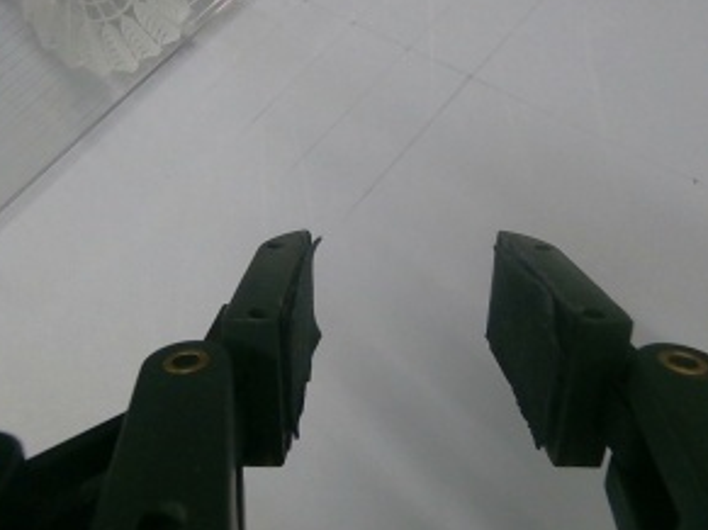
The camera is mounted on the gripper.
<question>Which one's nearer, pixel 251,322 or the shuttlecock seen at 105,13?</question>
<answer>pixel 251,322</answer>
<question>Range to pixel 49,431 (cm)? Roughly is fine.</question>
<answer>17</answer>
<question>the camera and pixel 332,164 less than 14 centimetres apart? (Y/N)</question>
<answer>N</answer>
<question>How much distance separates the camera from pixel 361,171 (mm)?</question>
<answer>192</answer>
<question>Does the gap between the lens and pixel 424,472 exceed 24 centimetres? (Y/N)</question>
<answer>N</answer>
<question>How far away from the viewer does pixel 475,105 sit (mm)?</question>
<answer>194</answer>
